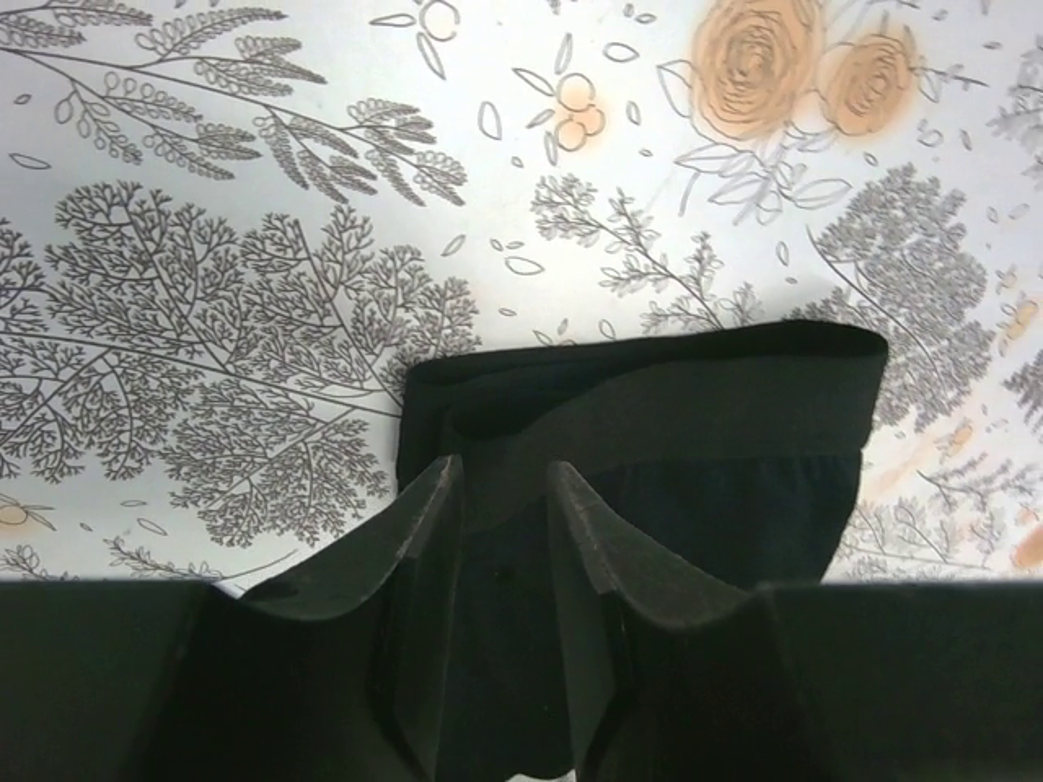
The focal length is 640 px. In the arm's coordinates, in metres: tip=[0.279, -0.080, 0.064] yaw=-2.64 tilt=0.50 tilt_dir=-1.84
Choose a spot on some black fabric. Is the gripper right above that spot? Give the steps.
Black fabric: at (722, 439)
Where the gripper would land: (450, 388)
Error right in the picture: about 0.096 m
Error up in the picture: about -0.035 m
Picture right, in the arm's axes = (cos(yaw), sin(yaw)) = (cos(-2.64), sin(-2.64)) = (-0.877, -0.481)
Picture up, in the arm's axes = (-sin(yaw), cos(yaw)) = (0.481, -0.877)
Move = error right * picture right + error up * picture up = 0.096 * (-0.877, -0.481) + (-0.035) * (0.481, -0.877) = (-0.101, -0.015) m
New position = tip + move = (0.279, -0.080) + (-0.101, -0.015) = (0.178, -0.095) m
Distance to move = sqrt((-0.101)^2 + (-0.015)^2) = 0.102 m
Lined up (within 0.02 m)? 0.102 >= 0.02, so no
